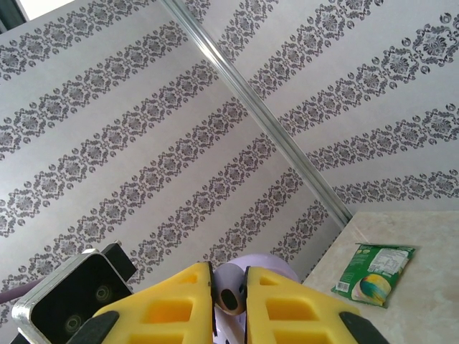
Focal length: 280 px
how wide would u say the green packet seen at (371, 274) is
About 0.115 meters across.

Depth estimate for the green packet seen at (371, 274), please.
Roughly 0.578 meters.

